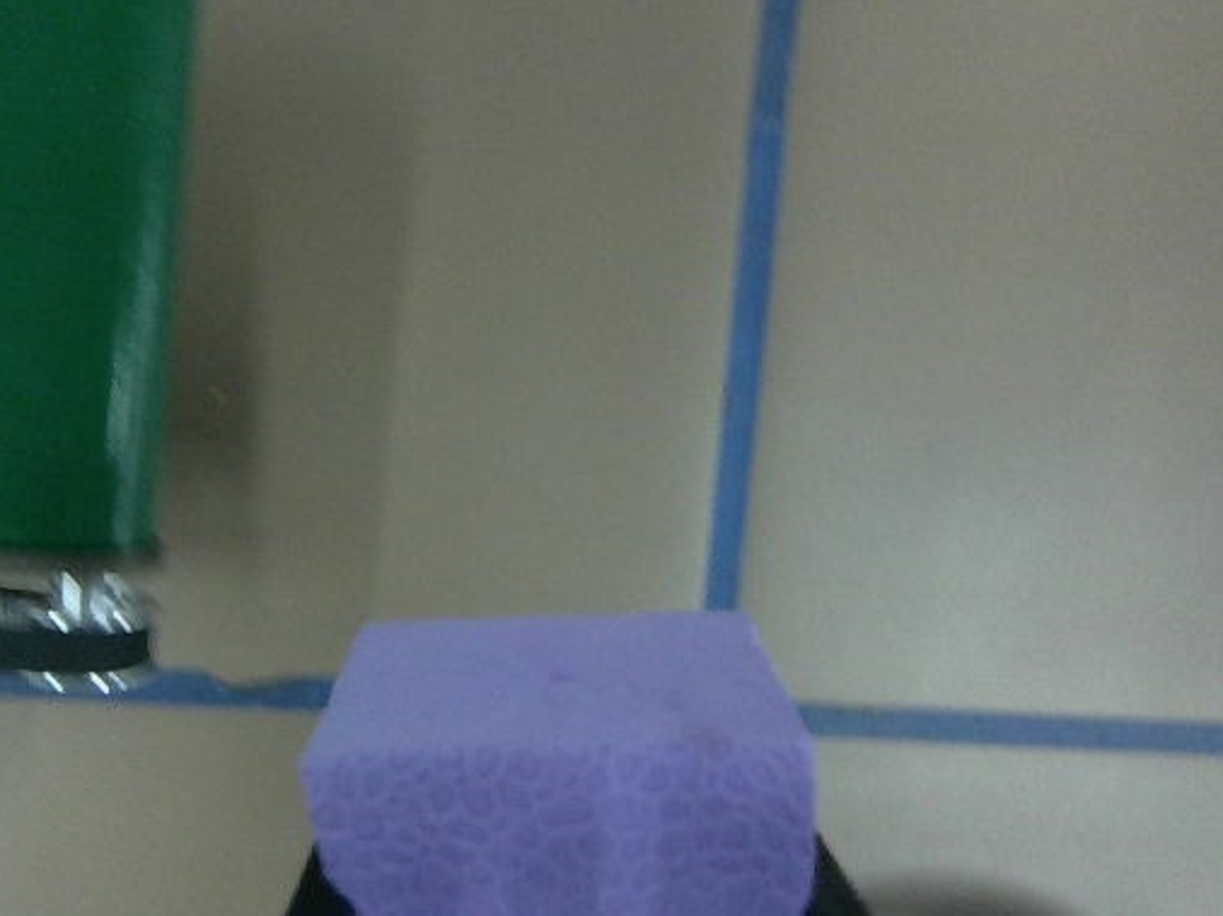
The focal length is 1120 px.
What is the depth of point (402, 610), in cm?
30.5
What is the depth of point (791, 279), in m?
0.309
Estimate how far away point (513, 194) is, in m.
0.295
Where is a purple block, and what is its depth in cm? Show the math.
Location: (564, 803)
Endpoints: (315, 825), (813, 825)
Size in the image = 813 - 315 = 498 px
Actual size: about 5.5 cm
Depth = focal length * actual size / size in the image = 1120 * 5.5 / 498 = 12.4 cm
